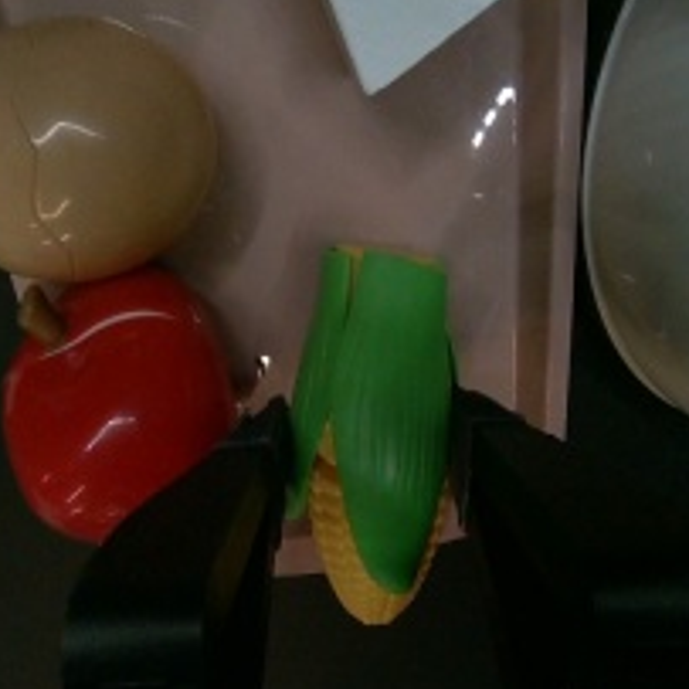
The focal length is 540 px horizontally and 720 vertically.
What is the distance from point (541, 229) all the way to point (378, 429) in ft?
0.213

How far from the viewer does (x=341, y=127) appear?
14.6 centimetres

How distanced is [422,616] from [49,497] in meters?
0.140

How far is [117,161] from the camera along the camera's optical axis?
0.108 m

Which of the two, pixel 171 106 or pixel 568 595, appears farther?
pixel 171 106

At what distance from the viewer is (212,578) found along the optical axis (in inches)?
2.91

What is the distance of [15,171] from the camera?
0.102m

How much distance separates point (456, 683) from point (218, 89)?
0.616 ft

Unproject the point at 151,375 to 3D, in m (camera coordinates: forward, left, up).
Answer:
(0.120, 0.044, -0.005)

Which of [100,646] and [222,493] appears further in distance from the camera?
[222,493]

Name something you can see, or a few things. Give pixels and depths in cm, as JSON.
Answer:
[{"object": "pale onion", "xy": [66, 144], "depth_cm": 10.3}, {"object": "pink tray", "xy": [527, 246], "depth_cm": 15.2}, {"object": "corn", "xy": [375, 436], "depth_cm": 12.2}, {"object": "red tomato", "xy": [113, 436], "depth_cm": 11.6}]

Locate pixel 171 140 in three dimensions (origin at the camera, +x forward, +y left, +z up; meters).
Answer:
(0.114, 0.037, 0.033)

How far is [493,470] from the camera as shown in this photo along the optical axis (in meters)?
0.105

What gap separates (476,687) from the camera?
0.215 m

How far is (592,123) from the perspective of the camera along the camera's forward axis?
0.436 feet

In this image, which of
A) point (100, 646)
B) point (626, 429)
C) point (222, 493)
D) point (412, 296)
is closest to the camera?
point (100, 646)

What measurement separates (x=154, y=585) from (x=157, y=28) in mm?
114

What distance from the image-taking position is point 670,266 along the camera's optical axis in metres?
0.128
